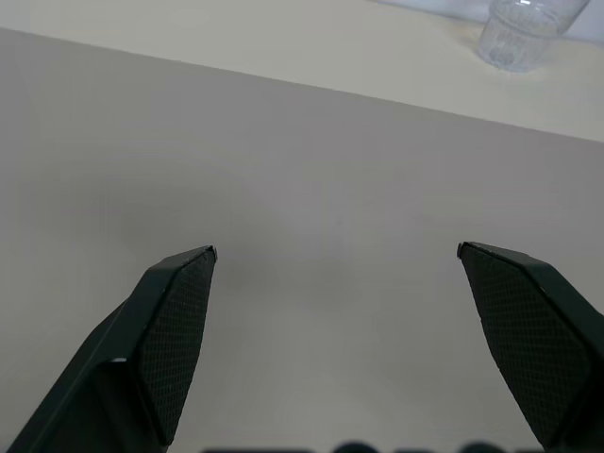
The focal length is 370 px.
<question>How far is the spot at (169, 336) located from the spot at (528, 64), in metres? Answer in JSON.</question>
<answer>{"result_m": 0.496}</answer>
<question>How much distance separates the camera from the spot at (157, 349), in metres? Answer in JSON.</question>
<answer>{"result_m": 0.065}</answer>
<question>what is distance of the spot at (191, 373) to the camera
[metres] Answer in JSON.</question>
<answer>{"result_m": 0.082}</answer>
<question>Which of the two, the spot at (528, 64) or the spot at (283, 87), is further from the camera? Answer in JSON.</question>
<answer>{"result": "spot at (528, 64)"}</answer>
